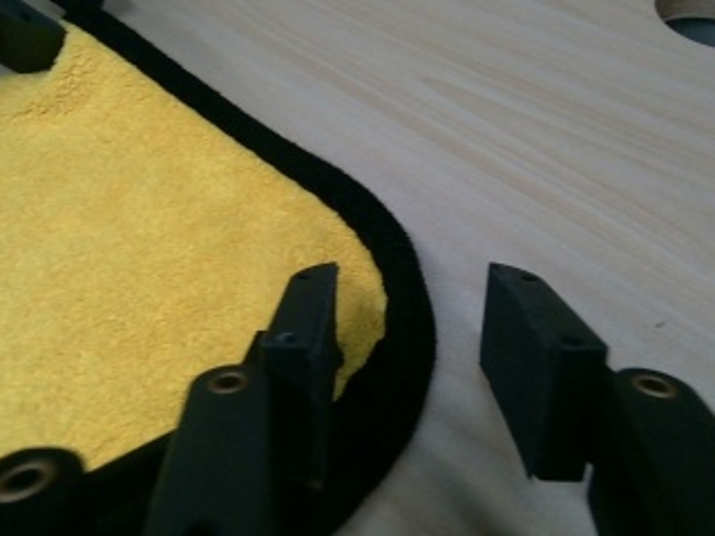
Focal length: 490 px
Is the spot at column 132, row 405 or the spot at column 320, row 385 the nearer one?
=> The spot at column 320, row 385, it seems.
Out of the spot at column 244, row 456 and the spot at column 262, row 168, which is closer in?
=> The spot at column 244, row 456, I think.
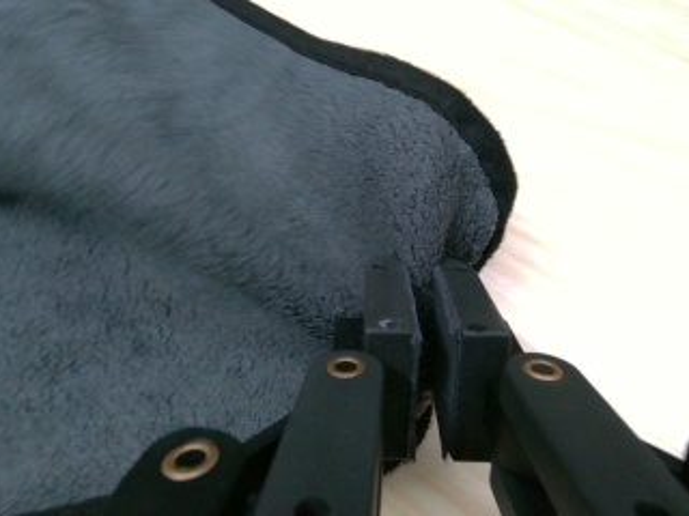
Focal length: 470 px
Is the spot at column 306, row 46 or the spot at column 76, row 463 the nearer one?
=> The spot at column 76, row 463, it seems.
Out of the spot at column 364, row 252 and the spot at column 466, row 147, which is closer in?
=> The spot at column 364, row 252, I think.
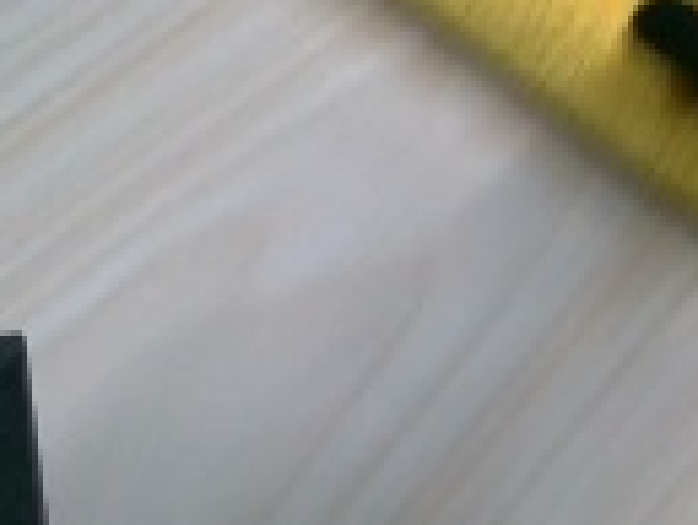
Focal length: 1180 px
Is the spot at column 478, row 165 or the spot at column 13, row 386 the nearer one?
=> The spot at column 13, row 386, it seems.
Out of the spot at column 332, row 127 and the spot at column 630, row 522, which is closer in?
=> The spot at column 630, row 522, I think.
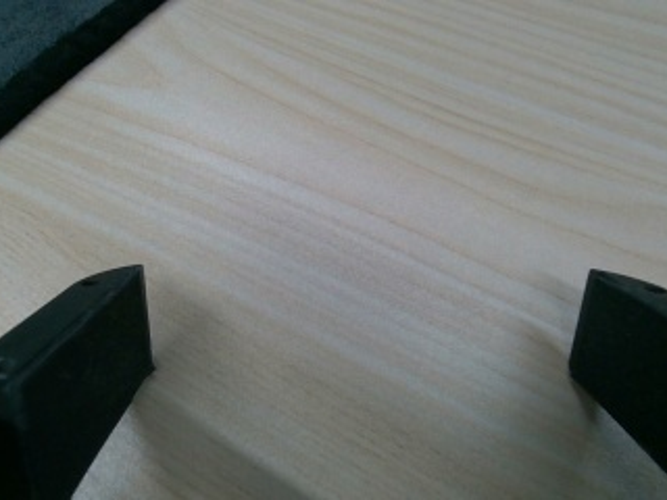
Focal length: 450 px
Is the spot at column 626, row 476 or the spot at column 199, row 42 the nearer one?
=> The spot at column 626, row 476, it seems.
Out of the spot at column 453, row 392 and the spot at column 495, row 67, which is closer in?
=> The spot at column 453, row 392, I think.
